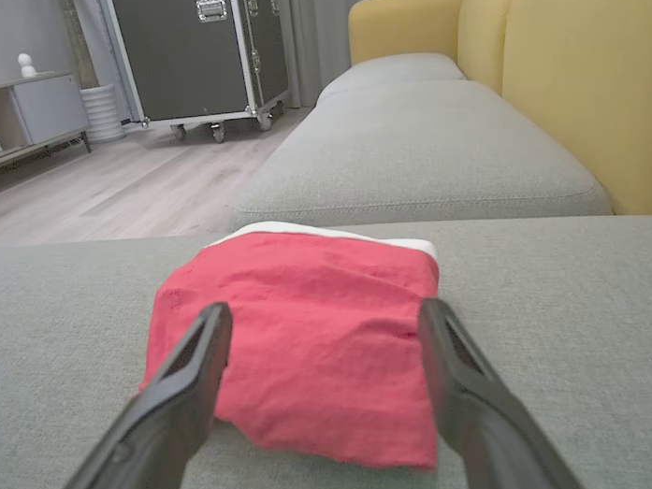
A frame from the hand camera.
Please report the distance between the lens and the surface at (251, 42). The photo places the surface at (251, 42) at a depth of 2.669 m.
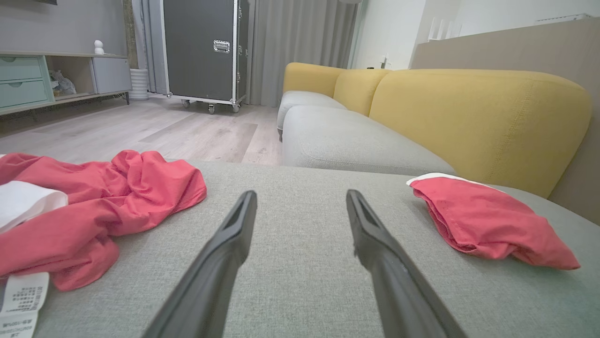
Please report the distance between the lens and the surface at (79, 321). The photo places the surface at (79, 321) at a depth of 0.160 m.
